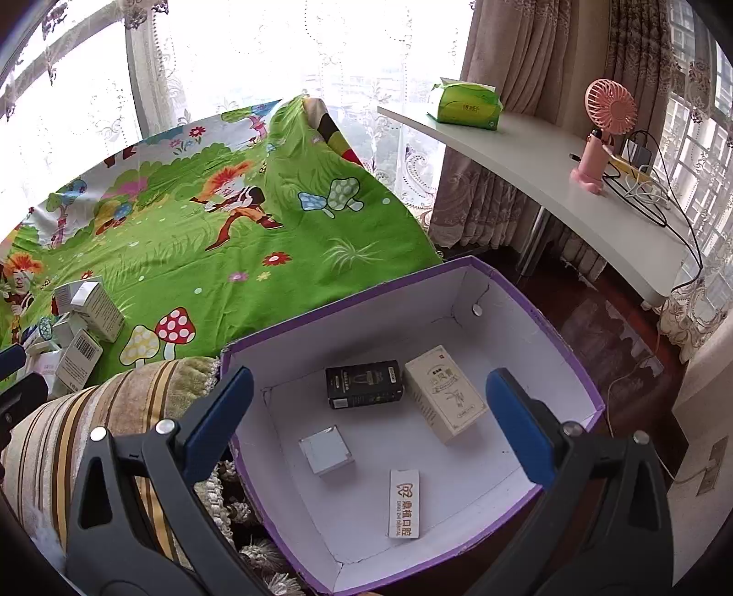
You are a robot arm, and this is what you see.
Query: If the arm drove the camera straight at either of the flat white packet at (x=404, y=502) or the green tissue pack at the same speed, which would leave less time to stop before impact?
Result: the flat white packet
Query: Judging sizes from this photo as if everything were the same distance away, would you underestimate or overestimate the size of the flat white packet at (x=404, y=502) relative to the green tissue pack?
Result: overestimate
